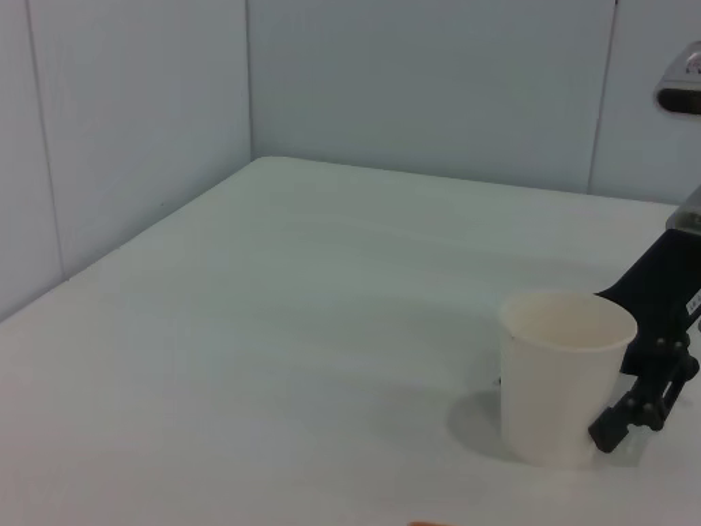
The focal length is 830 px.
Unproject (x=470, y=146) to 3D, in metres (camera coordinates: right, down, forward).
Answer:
(0.126, -0.123, 0.881)

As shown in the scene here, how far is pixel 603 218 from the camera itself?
0.826m

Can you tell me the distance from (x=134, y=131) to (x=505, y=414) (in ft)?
1.354

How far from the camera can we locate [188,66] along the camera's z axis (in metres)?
0.778

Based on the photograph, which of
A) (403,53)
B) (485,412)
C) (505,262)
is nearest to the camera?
(485,412)

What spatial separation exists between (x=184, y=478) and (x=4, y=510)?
0.088 metres

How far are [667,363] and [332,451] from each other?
18.9 centimetres

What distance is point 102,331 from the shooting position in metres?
0.570

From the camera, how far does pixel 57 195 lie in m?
0.621

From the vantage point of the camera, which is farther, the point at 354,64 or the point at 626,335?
the point at 354,64

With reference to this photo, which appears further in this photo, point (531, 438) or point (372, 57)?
point (372, 57)

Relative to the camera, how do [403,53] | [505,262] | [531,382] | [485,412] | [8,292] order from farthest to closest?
[403,53] → [505,262] → [8,292] → [485,412] → [531,382]

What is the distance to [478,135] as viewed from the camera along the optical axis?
873 mm

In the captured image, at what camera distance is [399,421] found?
1.617 feet

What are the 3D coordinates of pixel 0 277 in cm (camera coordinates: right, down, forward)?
(-24.3, 1.0, 57.4)

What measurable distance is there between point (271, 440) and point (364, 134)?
0.504 meters

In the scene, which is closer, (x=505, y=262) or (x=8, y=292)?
(x=8, y=292)

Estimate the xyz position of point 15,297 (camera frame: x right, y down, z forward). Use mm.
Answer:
(-240, 25, 592)

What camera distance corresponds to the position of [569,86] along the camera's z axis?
0.827 metres

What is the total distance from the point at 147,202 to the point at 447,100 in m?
0.327

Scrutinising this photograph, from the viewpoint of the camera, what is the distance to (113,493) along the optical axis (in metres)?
0.421

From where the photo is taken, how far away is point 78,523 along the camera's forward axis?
400mm

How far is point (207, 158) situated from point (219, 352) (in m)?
0.340
